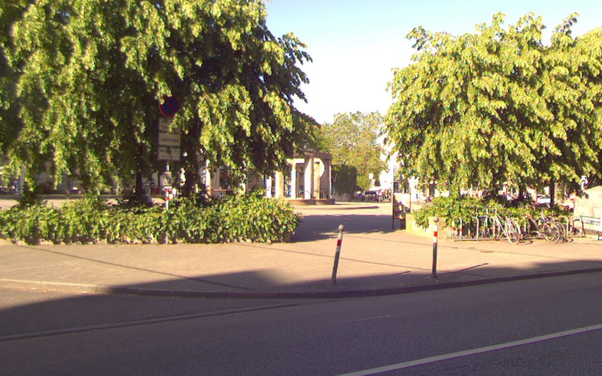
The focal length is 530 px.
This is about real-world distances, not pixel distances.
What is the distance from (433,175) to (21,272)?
1163 centimetres

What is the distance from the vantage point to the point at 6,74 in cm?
1294

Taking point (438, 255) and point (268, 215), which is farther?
point (268, 215)

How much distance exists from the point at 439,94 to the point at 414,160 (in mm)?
2087

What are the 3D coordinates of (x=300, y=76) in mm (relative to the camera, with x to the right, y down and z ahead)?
(16, -3009, 14885)

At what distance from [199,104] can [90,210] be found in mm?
3861

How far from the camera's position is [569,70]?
657 inches

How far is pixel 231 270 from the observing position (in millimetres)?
9666

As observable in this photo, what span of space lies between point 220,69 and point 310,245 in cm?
482

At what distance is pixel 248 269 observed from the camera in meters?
9.82

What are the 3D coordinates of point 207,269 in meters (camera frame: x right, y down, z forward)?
(-1.66, 1.41, 9.77)

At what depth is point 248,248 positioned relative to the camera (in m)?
12.6

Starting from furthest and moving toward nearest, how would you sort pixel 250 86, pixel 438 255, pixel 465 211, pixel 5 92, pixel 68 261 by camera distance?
pixel 465 211 → pixel 250 86 → pixel 5 92 → pixel 438 255 → pixel 68 261

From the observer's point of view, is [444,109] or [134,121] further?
[444,109]

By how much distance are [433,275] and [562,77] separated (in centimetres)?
1052

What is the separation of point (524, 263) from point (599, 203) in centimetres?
758

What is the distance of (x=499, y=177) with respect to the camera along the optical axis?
52.3 feet

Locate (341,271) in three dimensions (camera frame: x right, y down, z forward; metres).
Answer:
(0.76, 1.46, 9.66)

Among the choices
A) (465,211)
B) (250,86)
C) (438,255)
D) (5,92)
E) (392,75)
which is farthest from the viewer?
(392,75)

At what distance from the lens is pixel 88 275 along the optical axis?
9.12 meters

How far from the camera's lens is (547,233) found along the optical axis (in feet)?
49.8

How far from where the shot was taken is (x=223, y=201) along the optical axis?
1485 centimetres

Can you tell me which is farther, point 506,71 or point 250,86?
point 506,71
